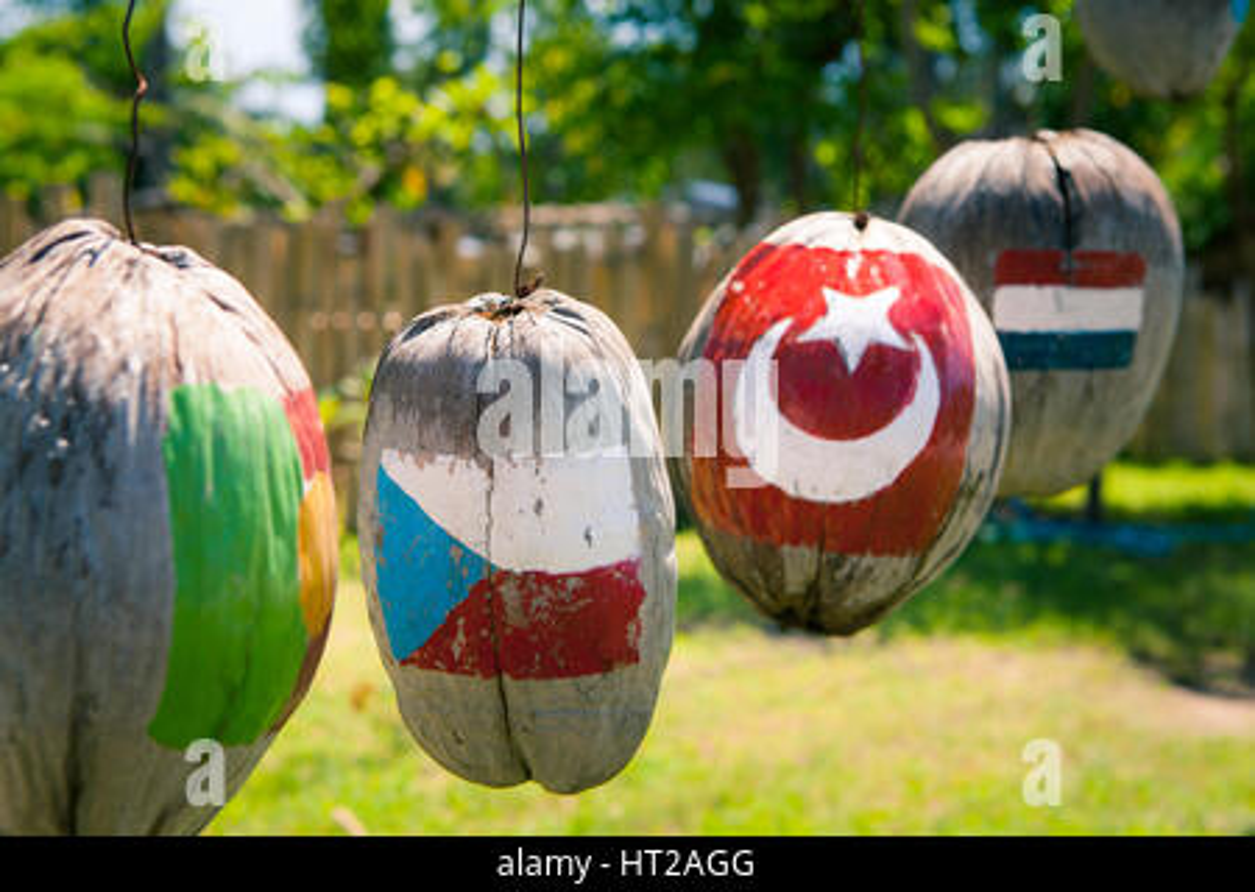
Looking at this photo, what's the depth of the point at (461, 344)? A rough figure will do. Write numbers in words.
ninety-five centimetres

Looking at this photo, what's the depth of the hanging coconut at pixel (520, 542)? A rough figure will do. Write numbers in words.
ninety-five centimetres

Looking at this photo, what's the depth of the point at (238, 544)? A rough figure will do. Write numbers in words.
eighty-eight centimetres

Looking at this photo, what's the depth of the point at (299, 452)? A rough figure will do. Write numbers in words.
ninety-two centimetres

